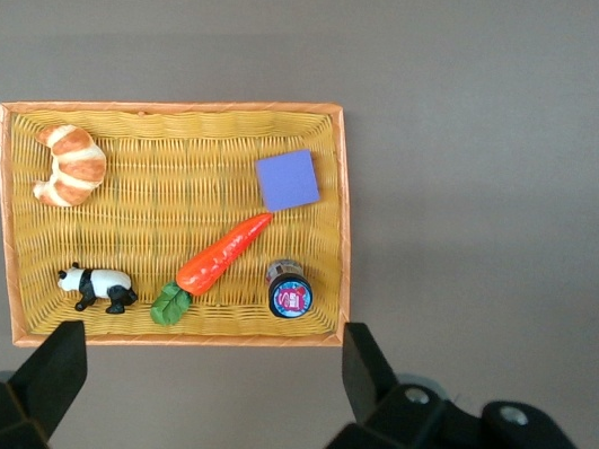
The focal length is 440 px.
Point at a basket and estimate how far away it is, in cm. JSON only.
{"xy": [178, 186], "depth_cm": 55.8}
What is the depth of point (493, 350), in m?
0.580
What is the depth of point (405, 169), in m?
0.566
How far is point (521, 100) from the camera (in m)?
0.565
